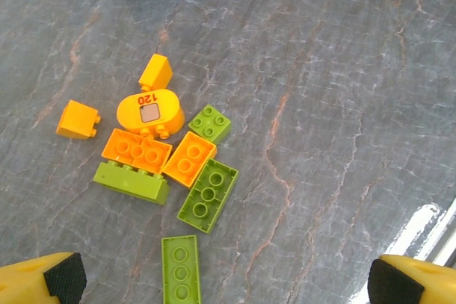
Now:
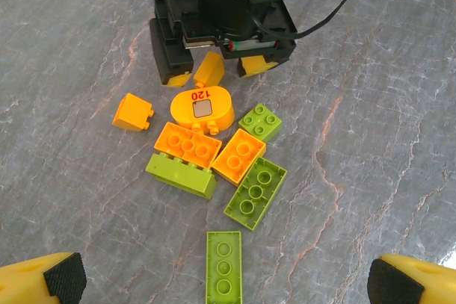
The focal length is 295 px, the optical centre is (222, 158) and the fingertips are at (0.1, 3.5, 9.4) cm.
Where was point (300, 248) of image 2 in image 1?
[255, 246]
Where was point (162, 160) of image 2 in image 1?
[110, 168]
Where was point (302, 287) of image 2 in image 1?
[259, 284]
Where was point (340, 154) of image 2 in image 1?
[289, 150]
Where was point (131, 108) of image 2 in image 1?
[75, 116]
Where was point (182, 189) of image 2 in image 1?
[134, 197]
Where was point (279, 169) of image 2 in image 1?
[230, 170]
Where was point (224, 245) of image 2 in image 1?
[180, 250]
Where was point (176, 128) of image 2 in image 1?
[124, 134]
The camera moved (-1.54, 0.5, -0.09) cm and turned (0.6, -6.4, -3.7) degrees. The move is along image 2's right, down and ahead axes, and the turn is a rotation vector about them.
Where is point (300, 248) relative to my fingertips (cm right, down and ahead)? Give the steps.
In image 1: (255, 246)
Lens distortion: small
Corrected for the turn = (255, 246) rotated by (-0.6, 6.4, 3.7) degrees = (283, 254)
Disparity in x = 283 - 300 = -17 px
Pixels from centre = 283 - 222 = 61 px
Depth = (focal length * move right - pixels from centre * move ahead) / disparity = (295 * (-1.54) - 61 * (-0.09)) / (-17) = (-454.3 - (-5.49)) / (-17) = -448.81 / (-17) = 26.4 cm
Right of the camera = (x - centre x) * depth / focal length = (300 - 222) * 26.4 / 295 = 7.0 cm
Down from the camera = (y - centre y) * depth / focal length = (248 - 158) * 26.4 / 295 = 8.1 cm
Offset = (right, down, depth) - fingertips = (7.0, 8.1, 26.4) - (0.1, 3.5, 9.4) = (6.9, 4.6, 17.0) cm
Would closing now pinch that exact spot? no
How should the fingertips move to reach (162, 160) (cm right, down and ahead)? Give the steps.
In image 1: (110, 168)
Lens distortion: small
Corrected for the turn = (110, 168) rotated by (-0.6, 6.4, 3.7) degrees = (146, 165)
Disparity in x = 146 - 162 = -16 px
Pixels from centre = 146 - 222 = -76 px
Depth = (focal length * move right - pixels from centre * move ahead) / disparity = (295 * (-1.54) - (-76) * (-0.09)) / (-16) = (-454.3 - 6.84) / (-16) = -461.14 / (-16) = 28.8 cm
Right of the camera = (x - centre x) * depth / focal length = (162 - 222) * 28.8 / 295 = -5.9 cm
Down from the camera = (y - centre y) * depth / focal length = (160 - 158) * 28.8 / 295 = 0.2 cm
Offset = (right, down, depth) - fingertips = (-5.9, 0.2, 28.8) - (0.1, 3.5, 9.4) = (-6.0, -3.3, 19.4) cm
Would closing now pinch that exact spot? no
